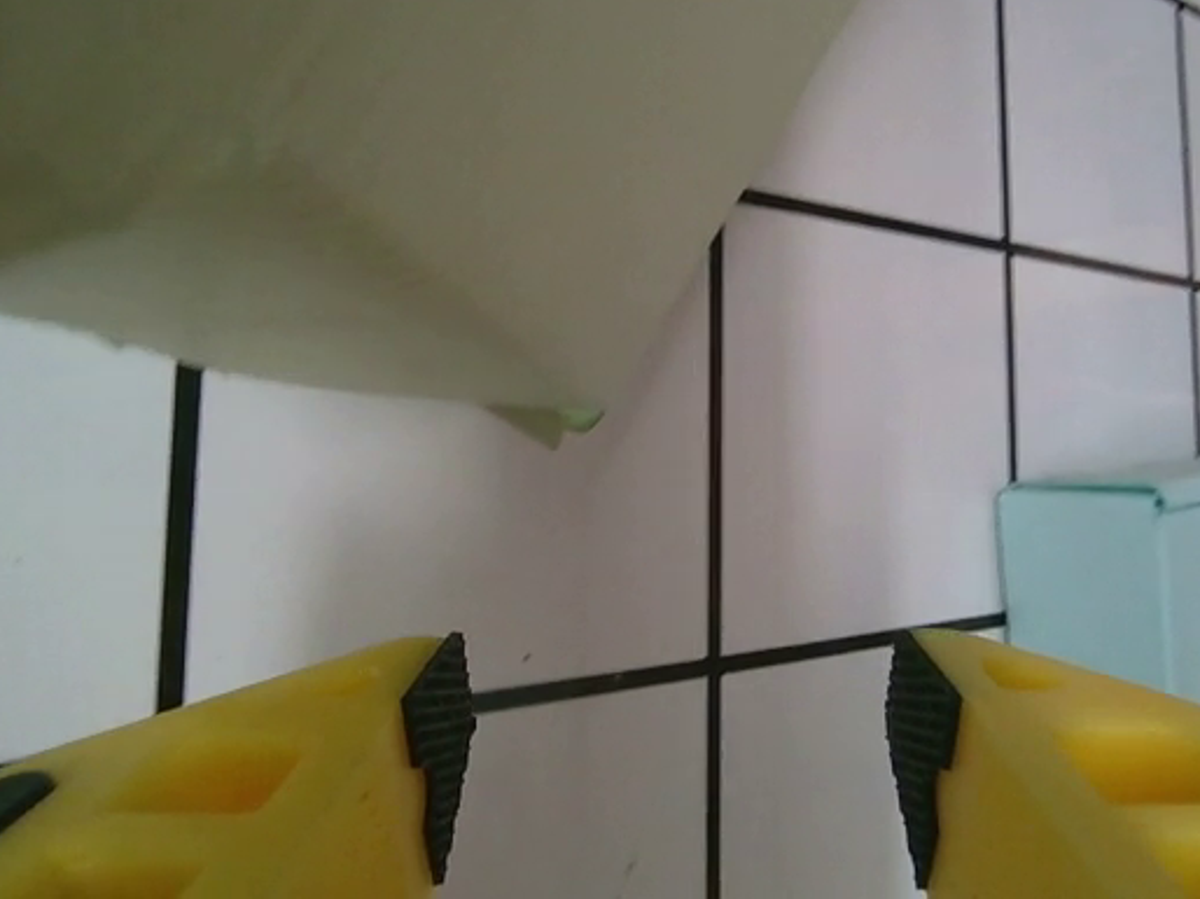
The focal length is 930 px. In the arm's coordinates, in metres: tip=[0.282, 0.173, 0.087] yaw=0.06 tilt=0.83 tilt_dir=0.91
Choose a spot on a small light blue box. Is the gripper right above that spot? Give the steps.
Small light blue box: pixel (1191, 582)
Where the gripper would land: (409, 602)
Gap right in the picture: about 0.172 m
Gap up in the picture: about -0.007 m, ignoring height (the point only appears above the landing spot because of the viewpoint)
Picture right, in the arm's axes = (cos(yaw), sin(yaw)) = (cos(0.06), sin(0.06)) = (0.998, 0.060)
Picture up, in the arm's axes = (-sin(yaw), cos(yaw)) = (-0.060, 0.998)
Move = gap right * picture right + gap up * picture up = 0.172 * (0.998, 0.060) + (-0.007) * (-0.060, 0.998) = (0.172, 0.003) m
New position = tip + move = (0.282, 0.173) + (0.172, 0.003) = (0.454, 0.176) m
Distance to move = sqrt(0.172^2 + 0.003^2) = 0.172 m
Lined up (within 0.02 m)? 0.172 >= 0.02, so no
